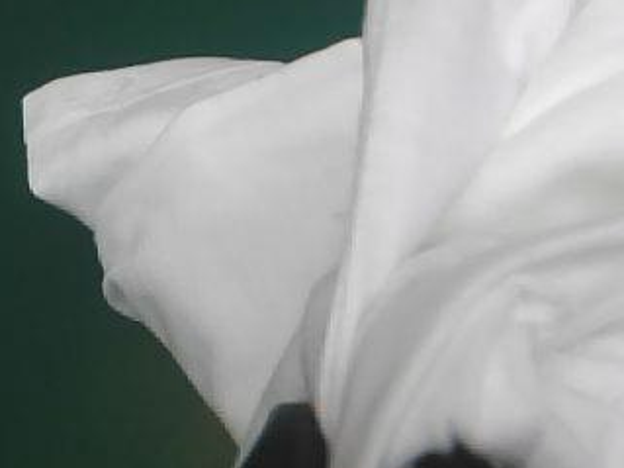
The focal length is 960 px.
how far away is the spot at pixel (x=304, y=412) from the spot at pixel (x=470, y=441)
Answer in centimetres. 2.0 centimetres
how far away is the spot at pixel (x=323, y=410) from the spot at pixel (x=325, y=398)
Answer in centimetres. 0.2 centimetres
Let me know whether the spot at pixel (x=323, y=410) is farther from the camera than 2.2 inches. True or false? true
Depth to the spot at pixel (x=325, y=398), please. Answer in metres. 0.115 metres
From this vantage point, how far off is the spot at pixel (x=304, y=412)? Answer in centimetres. 11.5 centimetres
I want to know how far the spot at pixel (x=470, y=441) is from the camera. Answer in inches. 4.3 inches
